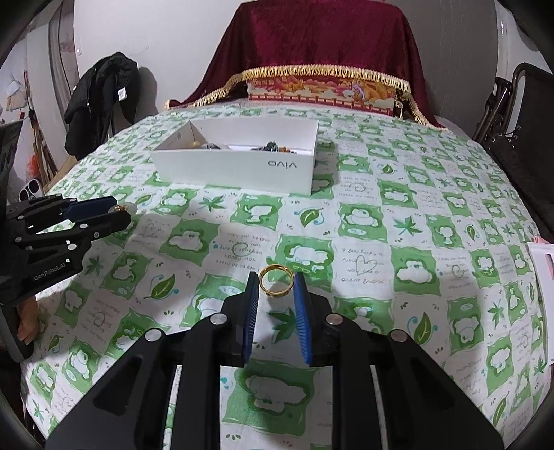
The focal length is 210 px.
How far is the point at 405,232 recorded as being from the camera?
0.542ft

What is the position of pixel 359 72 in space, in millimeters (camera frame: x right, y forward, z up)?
(197, 373, 359)

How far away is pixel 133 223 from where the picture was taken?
18.7 centimetres

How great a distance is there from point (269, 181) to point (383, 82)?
42.2 cm

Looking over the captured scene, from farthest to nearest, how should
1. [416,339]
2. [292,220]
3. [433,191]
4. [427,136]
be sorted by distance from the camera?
1. [427,136]
2. [433,191]
3. [292,220]
4. [416,339]

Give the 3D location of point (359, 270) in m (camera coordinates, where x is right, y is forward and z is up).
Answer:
(0.061, 0.145, -0.033)

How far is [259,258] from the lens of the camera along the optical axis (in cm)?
15.7

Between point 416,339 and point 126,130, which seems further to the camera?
point 126,130

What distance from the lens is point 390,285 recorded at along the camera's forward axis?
0.133 metres

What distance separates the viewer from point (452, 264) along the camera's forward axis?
0.137 meters

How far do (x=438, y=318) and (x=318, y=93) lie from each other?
535mm

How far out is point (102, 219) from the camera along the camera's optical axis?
0.429 ft

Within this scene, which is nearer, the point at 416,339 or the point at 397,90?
the point at 416,339

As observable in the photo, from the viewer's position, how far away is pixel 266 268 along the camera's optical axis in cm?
14.7

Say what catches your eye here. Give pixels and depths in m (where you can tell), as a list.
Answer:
- box [225, 170]: 0.207 m
- dark jacket [100, 104]
- gold ring [275, 295]

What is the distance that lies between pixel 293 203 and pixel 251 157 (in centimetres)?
5.9

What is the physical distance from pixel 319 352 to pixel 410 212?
0.178 m

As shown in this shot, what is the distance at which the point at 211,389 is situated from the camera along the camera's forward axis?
0.045 meters
